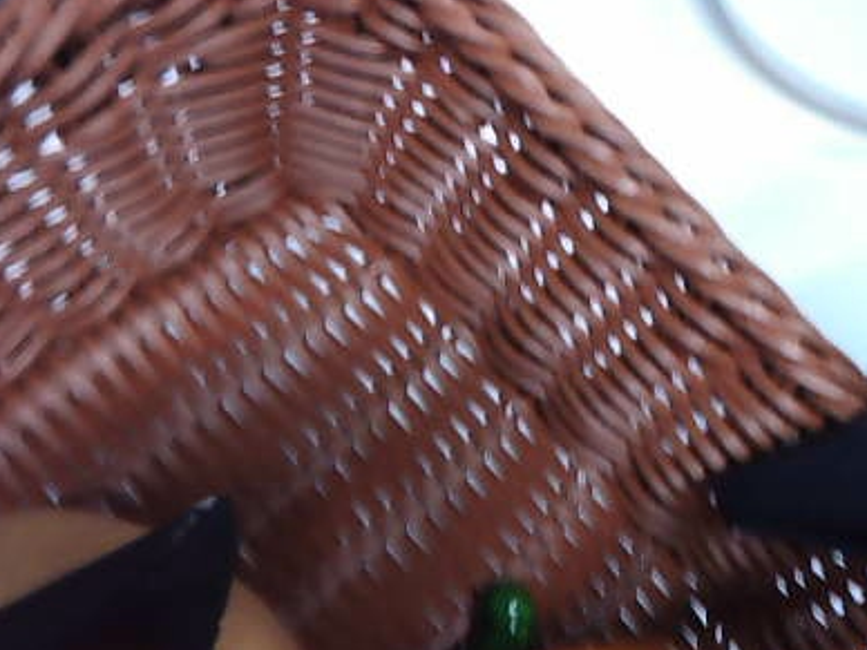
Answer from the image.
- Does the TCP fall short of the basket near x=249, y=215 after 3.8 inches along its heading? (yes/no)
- yes
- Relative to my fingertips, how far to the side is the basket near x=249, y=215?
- 82 millimeters left, approximately.
